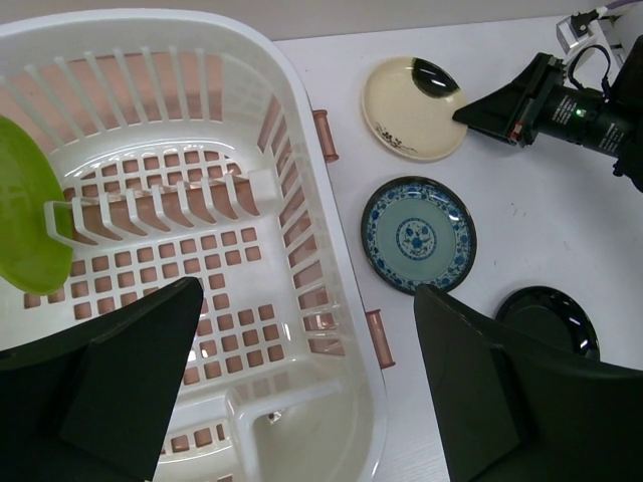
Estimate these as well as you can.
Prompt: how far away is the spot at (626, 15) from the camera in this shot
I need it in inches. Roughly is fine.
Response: 27in

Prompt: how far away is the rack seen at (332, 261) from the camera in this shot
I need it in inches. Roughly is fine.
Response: 12in

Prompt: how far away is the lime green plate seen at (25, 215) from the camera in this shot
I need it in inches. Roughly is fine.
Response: 13in

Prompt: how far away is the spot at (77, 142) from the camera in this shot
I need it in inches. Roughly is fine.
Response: 16in

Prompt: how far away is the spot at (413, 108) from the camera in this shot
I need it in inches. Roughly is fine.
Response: 21in

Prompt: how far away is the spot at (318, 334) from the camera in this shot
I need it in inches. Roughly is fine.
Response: 14in

